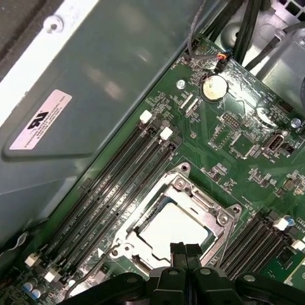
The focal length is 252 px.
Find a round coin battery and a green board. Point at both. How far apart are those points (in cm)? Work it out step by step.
Round coin battery: at (214, 88), depth ≈ 20.3 cm
Green board: at (253, 159), depth ≈ 21.0 cm
Offset in the image plane ≈ 6.7 cm
Depth offset = 21.0 - 20.3 = 0.7 cm
Total distance = √(offset in the image plane² + depth offset²) = √(6.7² + 0.7²) = 6.7 cm
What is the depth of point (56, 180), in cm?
17.3
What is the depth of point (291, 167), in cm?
21.0
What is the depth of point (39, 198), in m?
0.174
